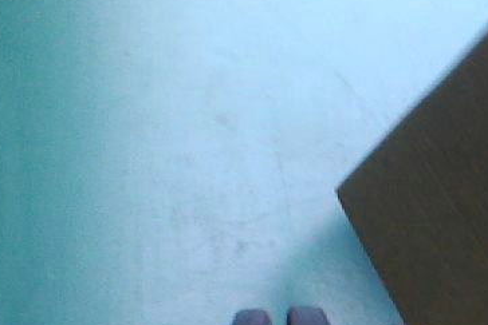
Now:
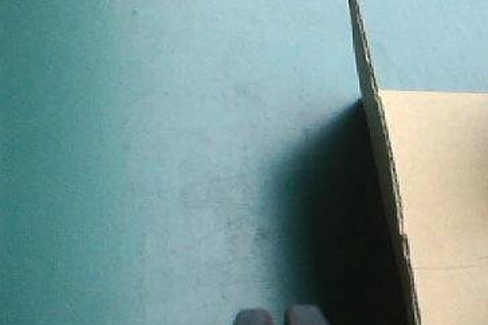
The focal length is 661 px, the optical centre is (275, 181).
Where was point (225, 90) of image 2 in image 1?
[209, 120]
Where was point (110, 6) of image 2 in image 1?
[108, 47]
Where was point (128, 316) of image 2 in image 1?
[127, 315]
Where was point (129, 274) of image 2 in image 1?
[128, 280]
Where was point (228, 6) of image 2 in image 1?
[211, 45]
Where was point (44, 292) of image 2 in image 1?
[56, 296]
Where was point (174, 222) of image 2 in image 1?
[166, 235]
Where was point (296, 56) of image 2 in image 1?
[270, 90]
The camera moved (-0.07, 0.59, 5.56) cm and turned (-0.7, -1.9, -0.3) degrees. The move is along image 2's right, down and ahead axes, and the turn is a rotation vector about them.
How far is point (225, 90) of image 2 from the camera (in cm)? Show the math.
Same point in image 1: (209, 120)
Lens distortion: small
Without the rotation = (209, 120) rotated by (0.7, 1.9, 0.3) degrees = (231, 112)
Parallax in y = 112 - 90 = 22 px
Pixels from centre = 112 - 181 = -69 px
Depth = (focal length * move down - pixels from centre * move ahead) / parallax = (661 * 0.59 - (-69) * 5.56) / 22 = (389.99 - (-383.64)) / 22 = 773.63 / 22 = 35.2 cm
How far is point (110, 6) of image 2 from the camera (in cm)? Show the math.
Same point in image 1: (108, 47)
Lens distortion: small
Without the rotation = (108, 47) rotated by (0.7, 1.9, 0.3) degrees = (131, 39)
Parallax in y = 39 - 6 = 33 px
Pixels from centre = 39 - 181 = -142 px
Depth = (focal length * move down - pixels from centre * move ahead) / parallax = (661 * 0.59 - (-142) * 5.56) / 33 = (389.99 - (-789.52)) / 33 = 1179.51 / 33 = 35.7 cm
